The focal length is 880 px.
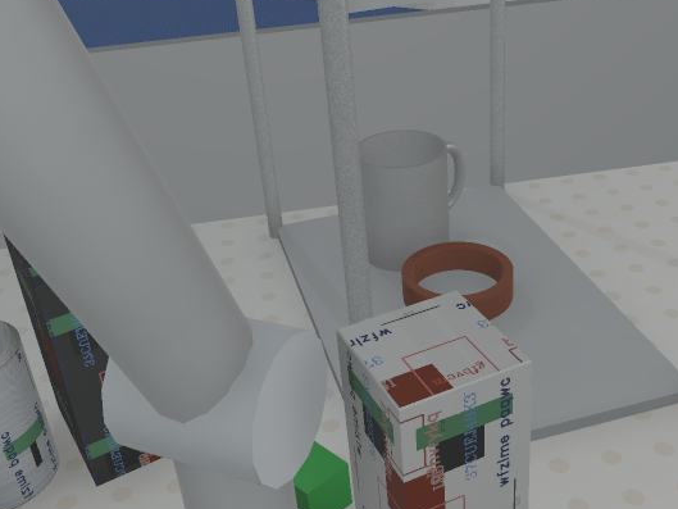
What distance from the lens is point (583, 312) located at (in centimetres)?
69.8

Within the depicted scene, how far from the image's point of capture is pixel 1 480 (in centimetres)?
56.7

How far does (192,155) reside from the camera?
3.312ft

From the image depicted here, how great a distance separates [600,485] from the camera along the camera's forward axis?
555 mm

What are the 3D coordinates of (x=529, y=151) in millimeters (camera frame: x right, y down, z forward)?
(230, -124, 1056)

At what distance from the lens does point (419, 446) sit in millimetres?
378

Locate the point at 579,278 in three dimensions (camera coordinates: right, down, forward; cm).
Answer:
(20.3, 2.1, 73.9)

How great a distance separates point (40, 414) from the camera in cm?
58.5

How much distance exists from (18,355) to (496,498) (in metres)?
0.313

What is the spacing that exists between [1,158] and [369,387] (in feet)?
0.640

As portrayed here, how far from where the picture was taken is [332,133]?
44.7 centimetres

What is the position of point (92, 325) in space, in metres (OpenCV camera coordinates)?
(-0.091, 0.026, 0.329)

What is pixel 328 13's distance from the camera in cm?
41.3

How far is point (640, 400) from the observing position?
23.76 inches

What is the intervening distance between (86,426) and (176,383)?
23.9 cm

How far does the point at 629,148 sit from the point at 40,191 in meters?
0.922
